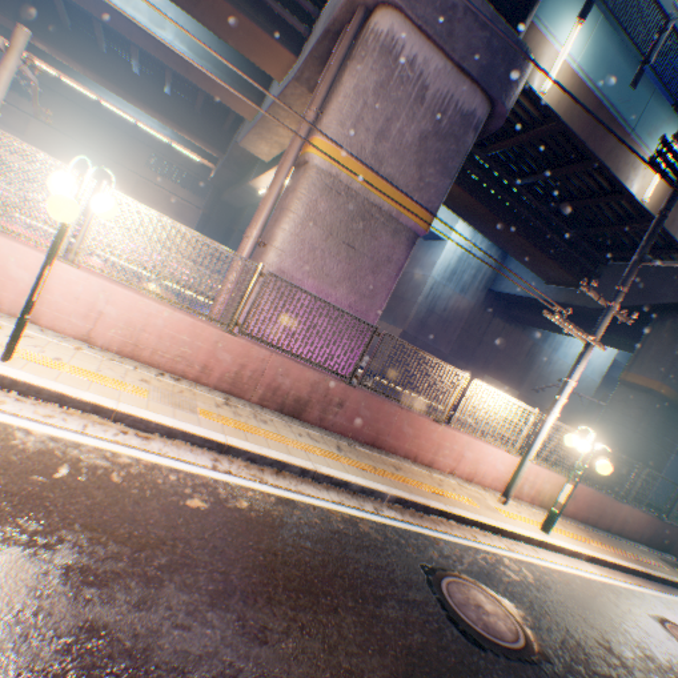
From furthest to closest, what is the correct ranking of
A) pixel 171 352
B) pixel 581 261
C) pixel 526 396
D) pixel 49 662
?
pixel 526 396
pixel 581 261
pixel 171 352
pixel 49 662

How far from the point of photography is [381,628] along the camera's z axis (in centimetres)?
374

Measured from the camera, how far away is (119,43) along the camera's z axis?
22.8 meters

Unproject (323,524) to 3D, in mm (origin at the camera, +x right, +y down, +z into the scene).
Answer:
(-191, 2253, 5082)

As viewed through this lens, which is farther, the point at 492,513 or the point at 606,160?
the point at 606,160

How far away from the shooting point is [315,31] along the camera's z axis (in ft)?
36.8

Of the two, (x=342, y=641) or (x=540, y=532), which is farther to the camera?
(x=540, y=532)

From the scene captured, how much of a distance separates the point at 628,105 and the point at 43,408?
15.2m

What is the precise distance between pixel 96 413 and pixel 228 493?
1771mm

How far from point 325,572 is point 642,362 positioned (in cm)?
1560

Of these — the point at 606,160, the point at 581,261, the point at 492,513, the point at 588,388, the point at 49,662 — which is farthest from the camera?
the point at 588,388

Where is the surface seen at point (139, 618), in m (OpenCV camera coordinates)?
(-1.29, 1.81, 2.69)

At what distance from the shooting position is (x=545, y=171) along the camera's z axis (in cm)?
1398

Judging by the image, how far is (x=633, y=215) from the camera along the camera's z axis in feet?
47.0

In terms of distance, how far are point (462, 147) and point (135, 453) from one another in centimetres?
905

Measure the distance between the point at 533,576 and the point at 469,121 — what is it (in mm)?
9122

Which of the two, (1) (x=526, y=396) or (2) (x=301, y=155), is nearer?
(2) (x=301, y=155)

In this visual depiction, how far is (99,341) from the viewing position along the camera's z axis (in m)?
6.49

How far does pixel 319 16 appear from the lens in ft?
38.0

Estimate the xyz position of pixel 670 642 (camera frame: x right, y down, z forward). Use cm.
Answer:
(553, 507, 685)

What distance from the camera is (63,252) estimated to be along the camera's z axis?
606 centimetres

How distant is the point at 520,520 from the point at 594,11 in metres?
12.5

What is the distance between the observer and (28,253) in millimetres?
5944
